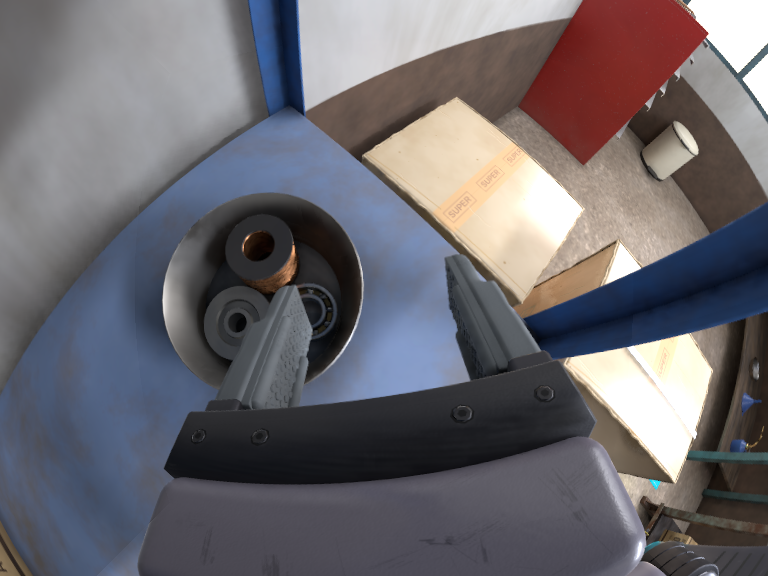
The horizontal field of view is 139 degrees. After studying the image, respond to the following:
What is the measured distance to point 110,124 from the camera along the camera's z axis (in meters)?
0.207

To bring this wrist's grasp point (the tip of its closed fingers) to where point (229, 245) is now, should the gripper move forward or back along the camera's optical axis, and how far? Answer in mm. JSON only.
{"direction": "forward", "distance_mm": 91}

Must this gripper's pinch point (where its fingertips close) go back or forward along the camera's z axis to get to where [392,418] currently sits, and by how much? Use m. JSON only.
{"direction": "back", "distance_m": 0.093}

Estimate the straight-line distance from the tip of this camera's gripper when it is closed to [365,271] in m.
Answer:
0.158

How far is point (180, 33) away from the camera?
7.58 inches

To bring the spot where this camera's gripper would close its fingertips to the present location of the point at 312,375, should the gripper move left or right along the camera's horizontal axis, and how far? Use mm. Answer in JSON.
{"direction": "left", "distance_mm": 48}

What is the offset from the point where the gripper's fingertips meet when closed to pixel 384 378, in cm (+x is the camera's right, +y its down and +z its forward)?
(0.5, 7.9, 13.0)

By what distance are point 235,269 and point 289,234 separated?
0.176 feet

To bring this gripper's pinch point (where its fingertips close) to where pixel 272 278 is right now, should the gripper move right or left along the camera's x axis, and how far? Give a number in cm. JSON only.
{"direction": "left", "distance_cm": 8.7}

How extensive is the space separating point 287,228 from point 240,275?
5.5 centimetres

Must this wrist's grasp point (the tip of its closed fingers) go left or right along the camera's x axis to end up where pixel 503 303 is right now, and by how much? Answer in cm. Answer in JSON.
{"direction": "right", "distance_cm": 4.6}

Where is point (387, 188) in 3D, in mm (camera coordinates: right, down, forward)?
(4, -110, 340)

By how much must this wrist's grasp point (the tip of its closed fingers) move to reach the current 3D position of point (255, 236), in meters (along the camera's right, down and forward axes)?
(-0.107, -0.048, 0.105)

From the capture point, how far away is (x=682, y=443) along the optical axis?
381 mm

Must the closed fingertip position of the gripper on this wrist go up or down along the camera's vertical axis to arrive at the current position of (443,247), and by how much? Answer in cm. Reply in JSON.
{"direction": "up", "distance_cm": 4.6}

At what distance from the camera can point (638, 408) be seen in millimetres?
390

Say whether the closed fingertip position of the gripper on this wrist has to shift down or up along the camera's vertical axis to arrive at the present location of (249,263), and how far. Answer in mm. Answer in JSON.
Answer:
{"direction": "up", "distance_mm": 24}

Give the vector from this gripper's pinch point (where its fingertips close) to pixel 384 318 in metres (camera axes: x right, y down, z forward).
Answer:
(0.005, 0.025, 0.146)

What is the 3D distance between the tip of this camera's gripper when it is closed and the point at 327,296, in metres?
0.138

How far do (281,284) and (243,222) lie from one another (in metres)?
0.065
